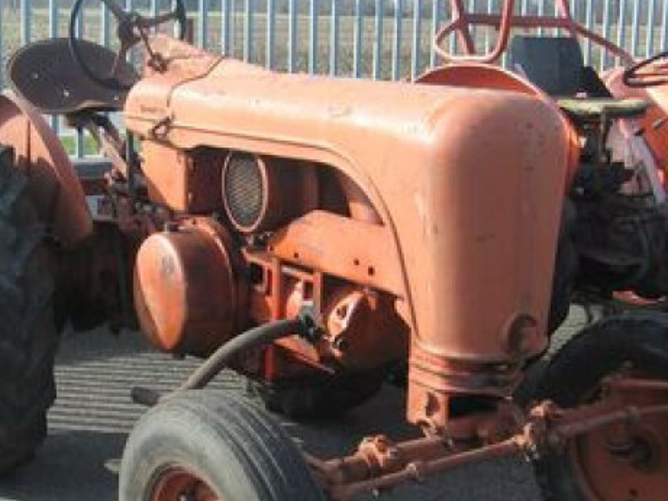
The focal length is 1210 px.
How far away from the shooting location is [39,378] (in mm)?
3713

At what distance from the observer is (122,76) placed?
182 inches

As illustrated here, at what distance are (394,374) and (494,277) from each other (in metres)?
1.69

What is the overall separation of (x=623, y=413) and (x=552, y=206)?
0.61 metres

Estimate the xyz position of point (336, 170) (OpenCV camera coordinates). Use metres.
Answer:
(0.01, -0.22, 3.31)

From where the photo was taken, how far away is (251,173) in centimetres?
349

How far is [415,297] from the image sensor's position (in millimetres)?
2876

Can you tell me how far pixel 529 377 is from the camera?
4013 millimetres

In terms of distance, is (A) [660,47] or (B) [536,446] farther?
(A) [660,47]

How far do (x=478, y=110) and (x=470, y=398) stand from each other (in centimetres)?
69

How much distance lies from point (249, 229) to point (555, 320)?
4.22ft

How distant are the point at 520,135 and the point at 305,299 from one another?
88 centimetres

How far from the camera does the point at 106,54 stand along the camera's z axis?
15.5ft

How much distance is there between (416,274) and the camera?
2.86 m

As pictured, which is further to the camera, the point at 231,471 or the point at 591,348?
the point at 591,348

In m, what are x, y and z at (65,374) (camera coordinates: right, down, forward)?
(-1.20, 0.55, 5.35)

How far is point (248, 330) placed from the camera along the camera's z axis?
3.46 m

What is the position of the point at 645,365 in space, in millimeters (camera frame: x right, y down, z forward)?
(855, 317, 3349)

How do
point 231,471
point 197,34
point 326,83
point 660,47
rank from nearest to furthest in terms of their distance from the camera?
1. point 231,471
2. point 326,83
3. point 197,34
4. point 660,47

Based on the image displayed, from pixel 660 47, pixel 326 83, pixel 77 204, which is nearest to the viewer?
pixel 326 83

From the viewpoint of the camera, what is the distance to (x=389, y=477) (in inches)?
105

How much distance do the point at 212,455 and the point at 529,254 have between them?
0.89m

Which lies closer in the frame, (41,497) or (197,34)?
(41,497)
